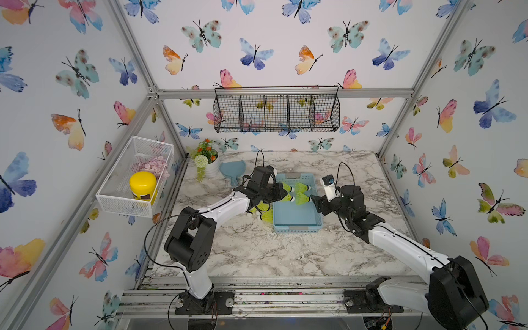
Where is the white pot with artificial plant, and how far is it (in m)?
(205, 157), 1.014 m
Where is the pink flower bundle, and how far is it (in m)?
(158, 165), 0.705 m
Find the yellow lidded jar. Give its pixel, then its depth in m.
(142, 184), 0.641 m
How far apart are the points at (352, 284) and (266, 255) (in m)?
0.36
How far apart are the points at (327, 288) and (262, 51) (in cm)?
97.3
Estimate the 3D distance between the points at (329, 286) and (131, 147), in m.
0.93
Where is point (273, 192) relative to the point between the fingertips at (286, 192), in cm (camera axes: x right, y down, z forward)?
-5.7, -1.2, -10.0
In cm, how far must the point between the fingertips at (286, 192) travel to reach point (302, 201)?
13.0
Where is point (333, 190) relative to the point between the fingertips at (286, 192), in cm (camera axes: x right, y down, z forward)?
15.2, -2.4, -17.1
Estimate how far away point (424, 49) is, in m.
0.83
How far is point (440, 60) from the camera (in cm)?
82.7
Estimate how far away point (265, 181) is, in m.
0.74
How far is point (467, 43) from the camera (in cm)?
71.4
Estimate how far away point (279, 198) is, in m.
0.80
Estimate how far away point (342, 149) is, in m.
1.26
